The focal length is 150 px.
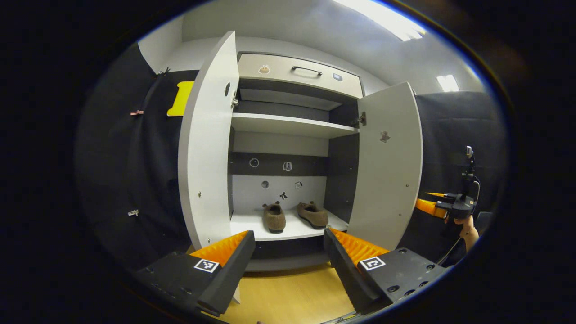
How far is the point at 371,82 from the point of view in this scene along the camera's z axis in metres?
1.74

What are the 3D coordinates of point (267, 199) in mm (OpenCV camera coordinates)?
(-105, 198, 705)

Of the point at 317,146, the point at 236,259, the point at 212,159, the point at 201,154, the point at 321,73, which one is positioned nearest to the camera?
the point at 236,259

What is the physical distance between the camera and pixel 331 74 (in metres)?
0.47

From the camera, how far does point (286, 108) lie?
2.337 ft

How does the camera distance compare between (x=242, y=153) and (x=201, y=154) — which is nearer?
(x=201, y=154)

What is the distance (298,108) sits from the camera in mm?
728

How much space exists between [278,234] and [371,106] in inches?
25.29

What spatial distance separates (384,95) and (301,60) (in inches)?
13.99

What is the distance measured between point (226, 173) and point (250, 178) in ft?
0.94

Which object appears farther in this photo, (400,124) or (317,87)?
(317,87)

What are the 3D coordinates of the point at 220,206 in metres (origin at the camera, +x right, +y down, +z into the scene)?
(-0.164, 0.116, 0.313)

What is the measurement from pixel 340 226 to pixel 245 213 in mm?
449

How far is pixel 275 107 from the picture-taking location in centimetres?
69.9

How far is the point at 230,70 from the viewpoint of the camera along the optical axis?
26.0 centimetres

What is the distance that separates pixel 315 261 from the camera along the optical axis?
1.635 ft

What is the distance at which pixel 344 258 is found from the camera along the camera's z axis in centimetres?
8.0

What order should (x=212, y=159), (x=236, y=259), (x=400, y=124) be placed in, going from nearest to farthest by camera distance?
(x=236, y=259), (x=212, y=159), (x=400, y=124)

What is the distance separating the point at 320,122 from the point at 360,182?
0.978ft

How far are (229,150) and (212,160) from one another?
11.77 inches

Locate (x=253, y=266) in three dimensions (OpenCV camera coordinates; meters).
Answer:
(-0.144, 0.476, 0.446)

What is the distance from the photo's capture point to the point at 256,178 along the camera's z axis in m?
0.69

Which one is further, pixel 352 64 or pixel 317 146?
pixel 352 64
